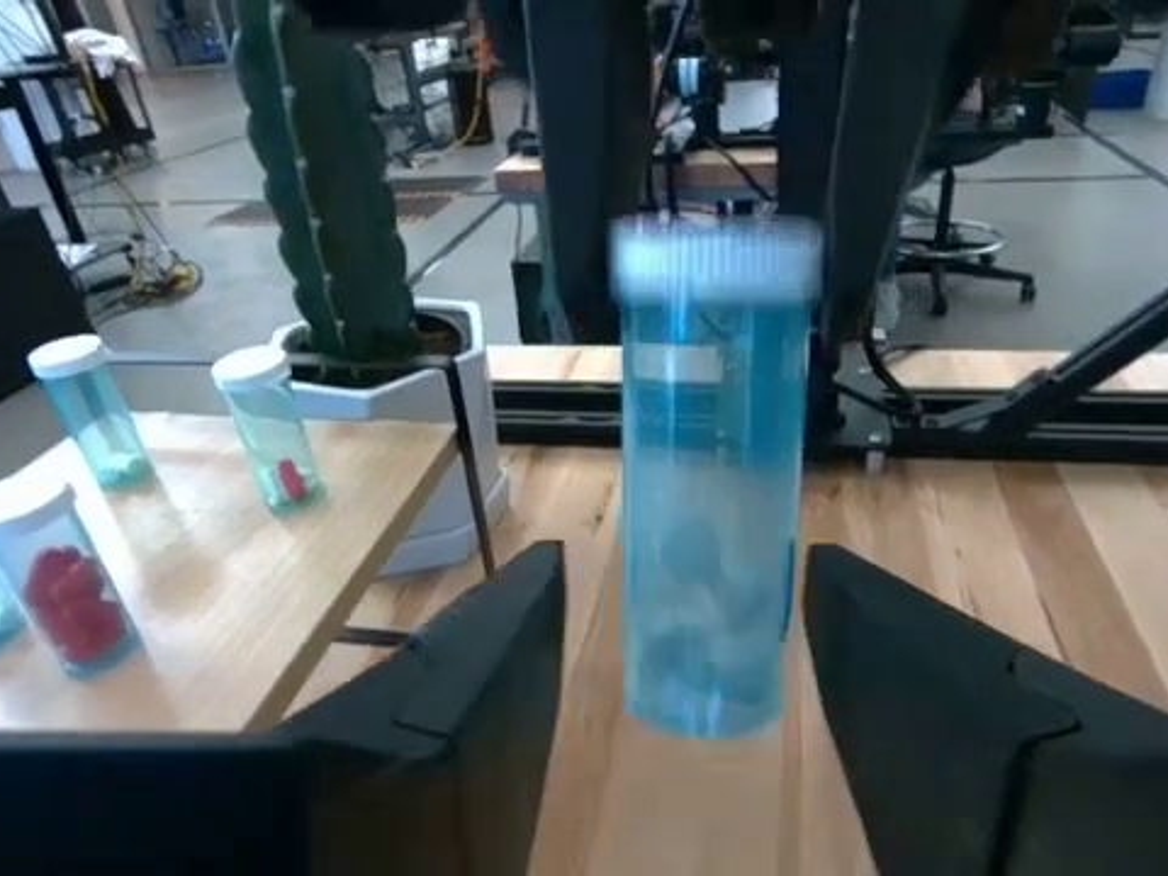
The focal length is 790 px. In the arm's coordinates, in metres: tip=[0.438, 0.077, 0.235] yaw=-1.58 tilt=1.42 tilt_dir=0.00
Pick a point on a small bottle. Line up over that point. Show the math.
Small bottle: pixel (69, 363)
Going straight down, the gripper lands at: (701, 582)
Offset right in the image ≈ -0.235 m
Offset up in the image ≈ 0.198 m
Image right, in the arm's axes = (cos(yaw), sin(yaw)) = (cos(-1.58), sin(-1.58)) = (-0.009, -1.000)
Image up, in the arm's axes = (-sin(yaw), cos(yaw)) = (1.000, -0.009)
Move = offset right × image right + offset up × image up = -0.235 × (-0.009, -1.000) + 0.198 × (1.000, -0.009) = (0.200, 0.233) m
New position = tip + move = (0.438, 0.077) + (0.200, 0.233) = (0.638, 0.310) m
Length of the move = √(0.200² + 0.233²) = 0.307 m
Lined up to begin with (within 0.02 m)? 0.307 ≥ 0.02, so no
